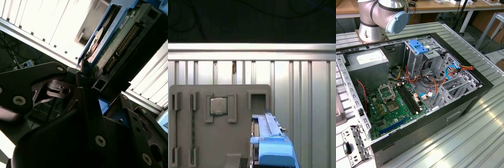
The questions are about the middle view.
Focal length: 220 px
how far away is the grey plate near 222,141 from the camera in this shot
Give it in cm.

That's 45.1 cm.

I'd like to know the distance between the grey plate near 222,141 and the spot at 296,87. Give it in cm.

Best guess: 19.1 cm.

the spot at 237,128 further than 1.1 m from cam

No

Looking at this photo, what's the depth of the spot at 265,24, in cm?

Roughly 131.4 cm.

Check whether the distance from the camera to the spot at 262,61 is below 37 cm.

No

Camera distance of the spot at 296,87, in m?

Maybe 0.466 m.

